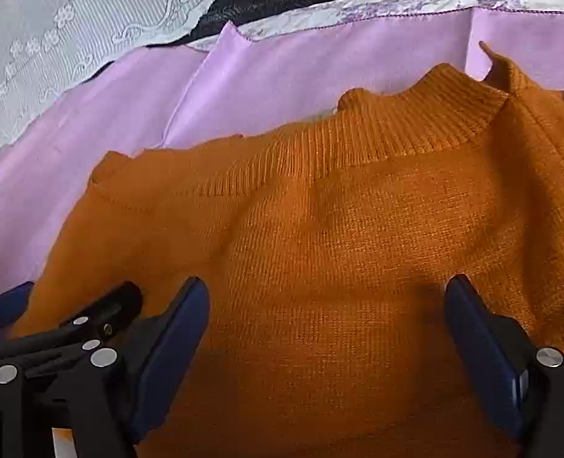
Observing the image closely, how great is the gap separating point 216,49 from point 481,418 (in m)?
0.331

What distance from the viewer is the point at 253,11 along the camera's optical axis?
0.448 m

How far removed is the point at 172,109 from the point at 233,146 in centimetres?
12.6

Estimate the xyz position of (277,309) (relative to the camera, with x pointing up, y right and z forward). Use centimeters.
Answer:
(-2.9, -0.2, 13.4)

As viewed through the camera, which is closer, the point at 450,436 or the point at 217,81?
the point at 450,436

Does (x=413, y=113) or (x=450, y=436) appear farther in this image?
(x=413, y=113)

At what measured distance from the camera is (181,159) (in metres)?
0.235

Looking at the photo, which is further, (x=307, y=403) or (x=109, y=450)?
(x=307, y=403)

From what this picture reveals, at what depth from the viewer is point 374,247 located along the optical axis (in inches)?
5.34

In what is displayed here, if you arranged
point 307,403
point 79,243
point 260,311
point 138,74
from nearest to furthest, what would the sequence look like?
point 307,403 → point 260,311 → point 79,243 → point 138,74

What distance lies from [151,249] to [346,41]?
0.661ft

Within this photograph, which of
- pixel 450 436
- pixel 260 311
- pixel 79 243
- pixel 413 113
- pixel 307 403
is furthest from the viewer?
pixel 79 243

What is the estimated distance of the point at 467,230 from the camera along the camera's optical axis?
12.4 cm

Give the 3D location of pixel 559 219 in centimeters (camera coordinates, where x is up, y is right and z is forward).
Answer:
(0.0, 8.9, 9.8)

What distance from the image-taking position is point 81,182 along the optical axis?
0.295 meters

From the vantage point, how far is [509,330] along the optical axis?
7.9 centimetres

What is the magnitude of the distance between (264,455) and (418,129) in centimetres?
14.3

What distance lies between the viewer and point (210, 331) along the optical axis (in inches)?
5.51

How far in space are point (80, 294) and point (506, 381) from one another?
0.645 ft

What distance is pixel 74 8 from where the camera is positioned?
48.1 cm

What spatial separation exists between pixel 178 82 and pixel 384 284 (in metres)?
0.320

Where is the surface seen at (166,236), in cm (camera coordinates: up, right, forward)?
(-0.5, -6.2, 19.6)

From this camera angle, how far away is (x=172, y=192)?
0.218m
